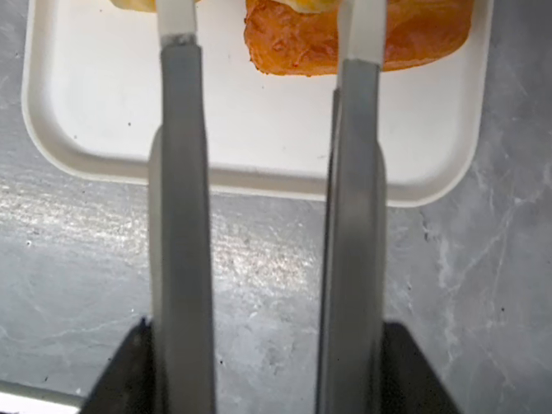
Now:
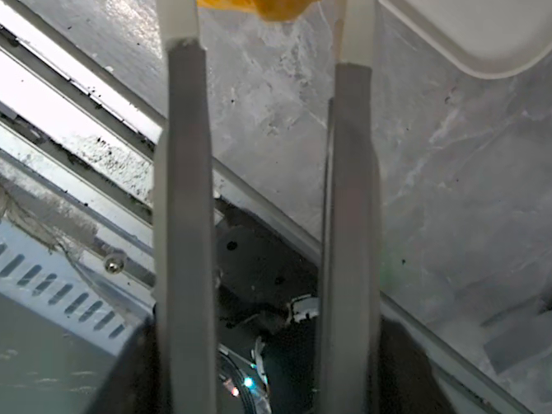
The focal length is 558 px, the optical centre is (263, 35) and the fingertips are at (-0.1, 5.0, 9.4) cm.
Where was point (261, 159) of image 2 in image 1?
[284, 403]
